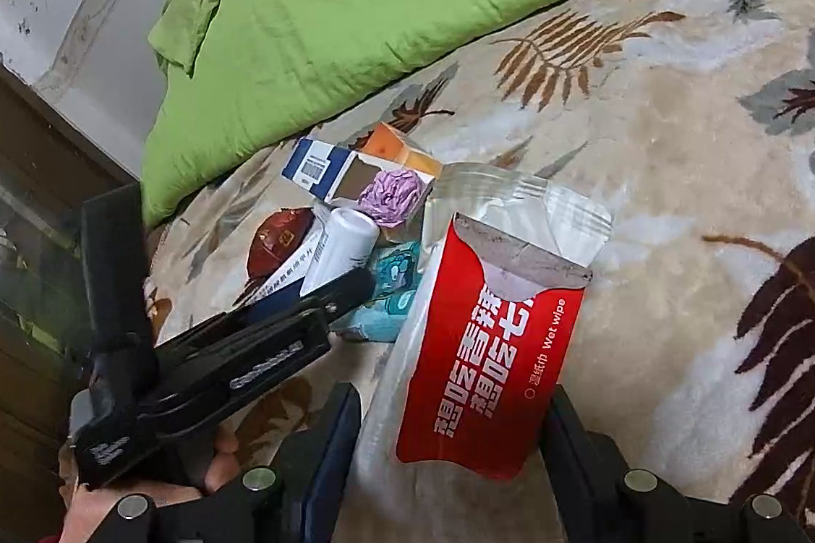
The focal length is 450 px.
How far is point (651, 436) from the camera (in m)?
0.132
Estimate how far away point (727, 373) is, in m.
0.127
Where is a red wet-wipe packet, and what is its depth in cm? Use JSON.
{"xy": [508, 299], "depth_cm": 10.5}
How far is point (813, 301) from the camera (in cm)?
11.7
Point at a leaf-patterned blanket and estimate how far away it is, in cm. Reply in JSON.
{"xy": [797, 113], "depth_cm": 15.6}
